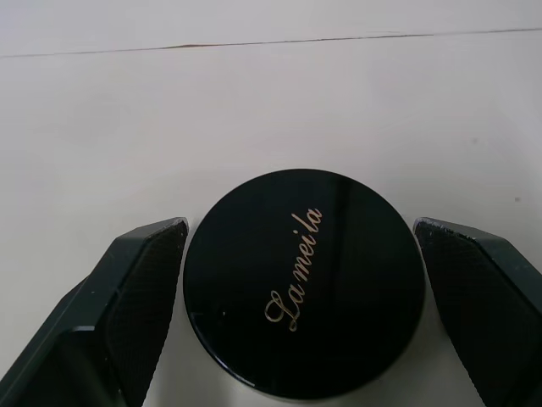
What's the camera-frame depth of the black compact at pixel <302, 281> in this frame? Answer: The black compact at pixel <302, 281> sits about 76 millimeters away.
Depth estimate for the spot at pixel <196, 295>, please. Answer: I'd say 76 millimeters.
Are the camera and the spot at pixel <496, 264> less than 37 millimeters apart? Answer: no
